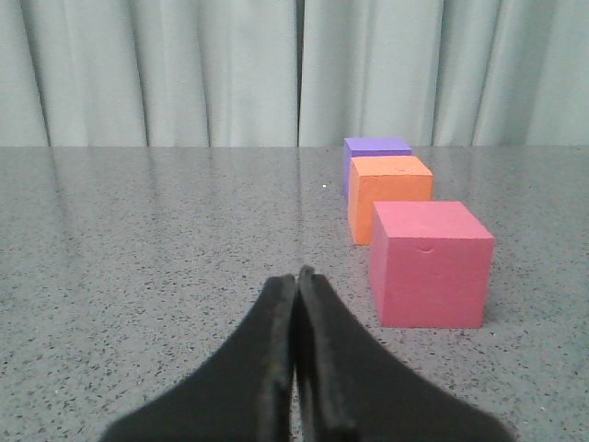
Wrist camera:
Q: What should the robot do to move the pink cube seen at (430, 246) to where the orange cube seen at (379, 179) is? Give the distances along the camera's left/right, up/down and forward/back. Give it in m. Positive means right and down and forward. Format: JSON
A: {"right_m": -0.008, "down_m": -0.043, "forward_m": 0.107}
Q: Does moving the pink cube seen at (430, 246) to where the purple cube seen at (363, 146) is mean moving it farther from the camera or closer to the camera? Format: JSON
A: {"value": "farther"}
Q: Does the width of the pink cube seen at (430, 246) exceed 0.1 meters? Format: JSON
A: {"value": false}
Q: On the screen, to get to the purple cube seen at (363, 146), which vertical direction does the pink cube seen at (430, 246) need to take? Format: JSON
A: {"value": "up"}
